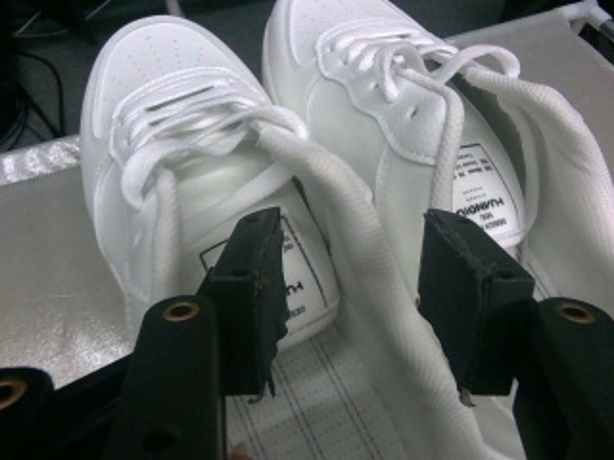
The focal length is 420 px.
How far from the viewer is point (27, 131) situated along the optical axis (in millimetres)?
1302

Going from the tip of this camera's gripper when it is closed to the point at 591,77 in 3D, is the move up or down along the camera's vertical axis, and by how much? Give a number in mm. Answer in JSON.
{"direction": "up", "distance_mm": 117}

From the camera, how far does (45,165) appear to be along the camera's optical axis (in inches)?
9.39

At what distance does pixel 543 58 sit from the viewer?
30.0 cm

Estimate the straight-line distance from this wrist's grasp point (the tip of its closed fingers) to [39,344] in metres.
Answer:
0.16

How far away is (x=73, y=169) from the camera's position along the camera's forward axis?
24.0cm

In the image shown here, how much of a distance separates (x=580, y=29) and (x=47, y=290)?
403 millimetres

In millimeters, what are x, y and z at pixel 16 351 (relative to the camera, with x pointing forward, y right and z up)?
(192, -133, -56)

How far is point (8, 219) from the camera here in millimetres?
224

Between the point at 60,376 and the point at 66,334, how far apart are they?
0.063 ft

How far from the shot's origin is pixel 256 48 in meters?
1.43

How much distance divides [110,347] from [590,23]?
1.301 feet

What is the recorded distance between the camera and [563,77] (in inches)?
11.48

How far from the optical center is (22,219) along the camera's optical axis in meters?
0.22

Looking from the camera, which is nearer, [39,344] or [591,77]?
[39,344]

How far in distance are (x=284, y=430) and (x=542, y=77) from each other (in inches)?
11.27

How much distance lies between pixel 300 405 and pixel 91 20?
69.71 inches

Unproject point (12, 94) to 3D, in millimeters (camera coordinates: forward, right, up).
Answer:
(1336, -938, 431)

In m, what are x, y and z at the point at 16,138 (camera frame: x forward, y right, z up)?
(1.286, -0.891, 0.280)

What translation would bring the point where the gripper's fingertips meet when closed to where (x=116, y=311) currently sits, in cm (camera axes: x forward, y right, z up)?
(8.8, -10.3, -3.2)

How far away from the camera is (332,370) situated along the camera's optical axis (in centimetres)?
18.6

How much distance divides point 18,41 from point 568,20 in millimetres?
1777

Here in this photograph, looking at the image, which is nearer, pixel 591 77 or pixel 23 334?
pixel 23 334

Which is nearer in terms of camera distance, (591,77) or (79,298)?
(79,298)
